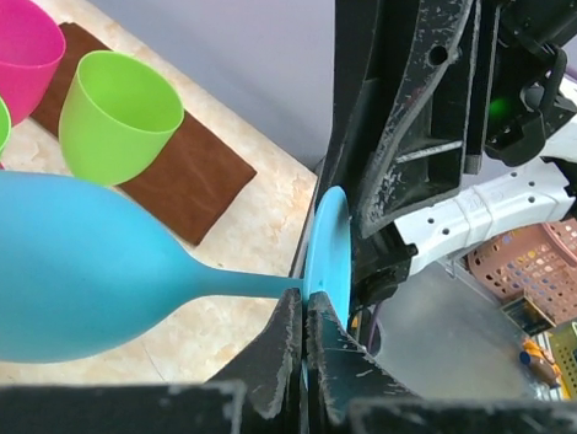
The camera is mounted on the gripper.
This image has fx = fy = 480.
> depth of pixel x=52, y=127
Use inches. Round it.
20 in
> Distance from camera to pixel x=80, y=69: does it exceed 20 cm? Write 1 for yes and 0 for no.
1
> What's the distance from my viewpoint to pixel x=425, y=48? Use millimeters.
193 mm
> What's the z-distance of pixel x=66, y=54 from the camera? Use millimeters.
576 mm
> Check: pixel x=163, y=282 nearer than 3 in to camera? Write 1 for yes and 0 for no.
0
